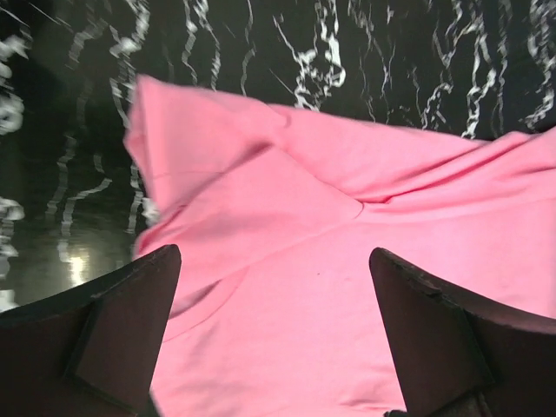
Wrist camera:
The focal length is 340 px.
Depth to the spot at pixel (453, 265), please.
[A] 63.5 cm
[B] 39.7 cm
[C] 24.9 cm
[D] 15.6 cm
B

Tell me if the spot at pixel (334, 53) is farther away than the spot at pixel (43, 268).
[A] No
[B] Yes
B

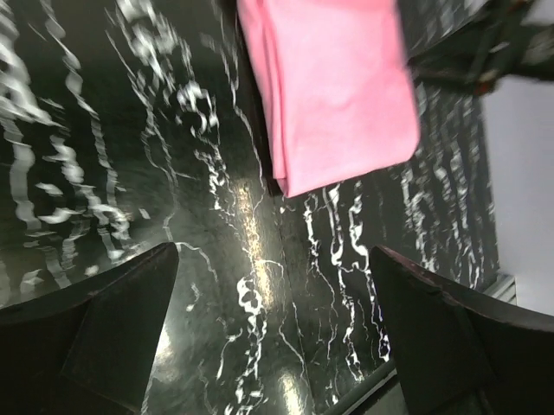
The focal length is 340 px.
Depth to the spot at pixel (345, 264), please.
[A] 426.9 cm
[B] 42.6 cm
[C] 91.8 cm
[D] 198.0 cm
B

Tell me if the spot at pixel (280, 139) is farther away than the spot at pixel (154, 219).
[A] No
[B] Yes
B

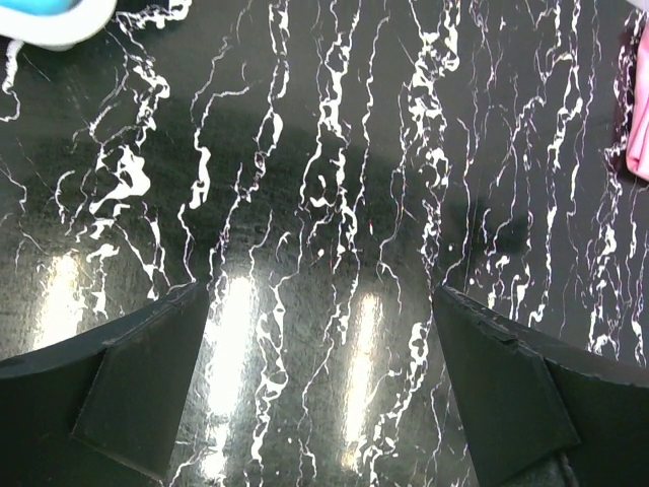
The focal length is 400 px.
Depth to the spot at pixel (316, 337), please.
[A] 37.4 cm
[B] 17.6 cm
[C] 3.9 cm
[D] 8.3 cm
A

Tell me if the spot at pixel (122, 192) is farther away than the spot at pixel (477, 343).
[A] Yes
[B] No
A

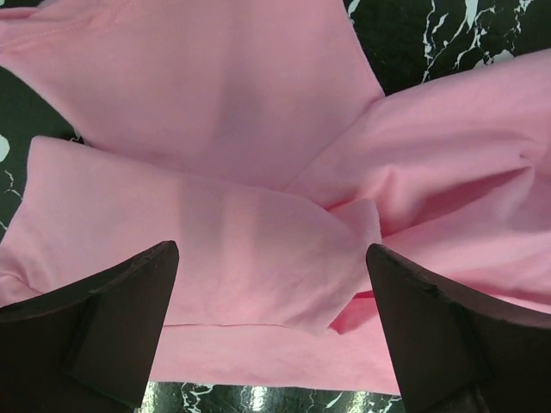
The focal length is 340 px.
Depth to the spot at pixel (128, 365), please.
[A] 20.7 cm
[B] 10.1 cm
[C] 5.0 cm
B

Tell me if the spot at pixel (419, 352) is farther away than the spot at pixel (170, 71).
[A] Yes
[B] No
B

